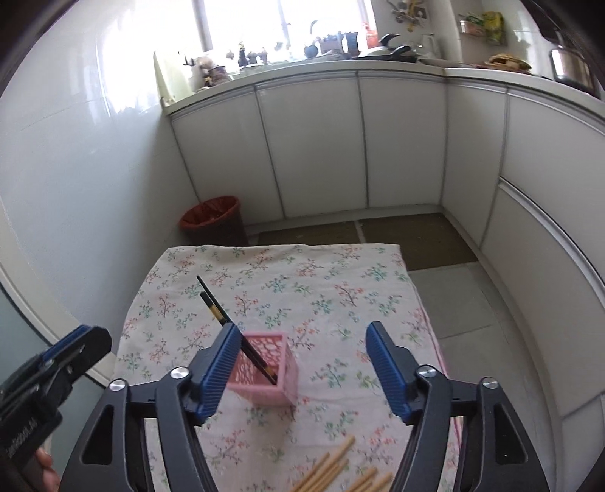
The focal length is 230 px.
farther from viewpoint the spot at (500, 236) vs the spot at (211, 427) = the spot at (500, 236)
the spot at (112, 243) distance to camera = 49 cm
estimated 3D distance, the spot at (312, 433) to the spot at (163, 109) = 114 cm
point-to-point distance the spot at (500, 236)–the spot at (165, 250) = 120 cm
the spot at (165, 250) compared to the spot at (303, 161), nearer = the spot at (165, 250)
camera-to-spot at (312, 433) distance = 25 cm
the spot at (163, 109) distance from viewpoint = 68 cm
